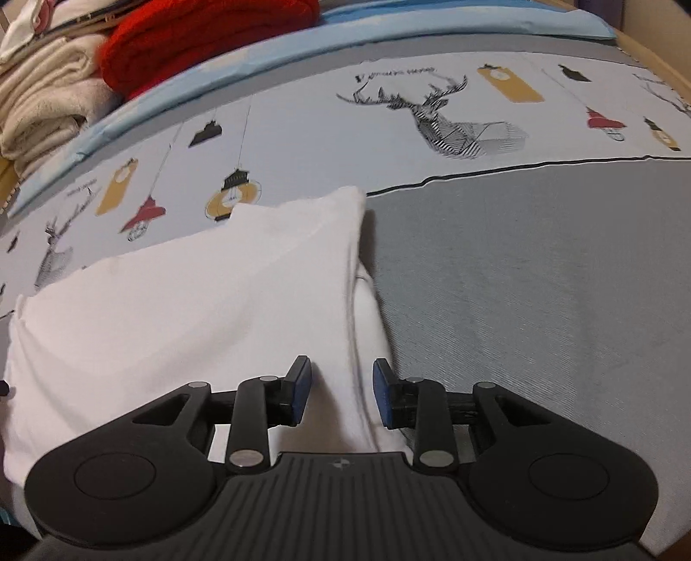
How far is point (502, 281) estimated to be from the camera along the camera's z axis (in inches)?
8.21

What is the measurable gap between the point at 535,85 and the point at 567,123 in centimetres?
10.4

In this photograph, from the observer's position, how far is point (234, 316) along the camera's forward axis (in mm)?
193

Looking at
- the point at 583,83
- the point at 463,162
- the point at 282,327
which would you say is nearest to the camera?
the point at 282,327

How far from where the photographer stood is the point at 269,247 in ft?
0.702

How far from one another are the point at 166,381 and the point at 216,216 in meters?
0.182

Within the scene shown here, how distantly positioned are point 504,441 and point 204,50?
34.81 inches

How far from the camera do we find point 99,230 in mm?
357

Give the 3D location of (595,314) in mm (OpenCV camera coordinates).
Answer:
(182, 18, 179)

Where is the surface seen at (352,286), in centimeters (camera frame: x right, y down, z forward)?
(0.5, -0.2, 18.0)

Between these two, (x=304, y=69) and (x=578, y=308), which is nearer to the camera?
(x=578, y=308)

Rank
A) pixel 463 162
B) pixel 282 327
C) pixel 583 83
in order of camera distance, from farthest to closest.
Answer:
pixel 583 83 → pixel 463 162 → pixel 282 327

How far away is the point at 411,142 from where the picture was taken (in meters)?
0.300

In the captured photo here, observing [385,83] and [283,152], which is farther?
[385,83]

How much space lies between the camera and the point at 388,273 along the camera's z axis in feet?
0.755

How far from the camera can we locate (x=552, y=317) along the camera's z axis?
18.7 centimetres

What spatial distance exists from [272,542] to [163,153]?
20.62 inches

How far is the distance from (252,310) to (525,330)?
177 millimetres

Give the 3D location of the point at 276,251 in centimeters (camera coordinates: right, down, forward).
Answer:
(-4.4, -2.5, 21.0)

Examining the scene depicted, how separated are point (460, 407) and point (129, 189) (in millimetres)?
499

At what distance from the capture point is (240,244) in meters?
0.223

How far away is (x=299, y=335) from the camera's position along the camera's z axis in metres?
0.175

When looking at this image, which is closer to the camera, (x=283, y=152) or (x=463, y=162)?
(x=463, y=162)
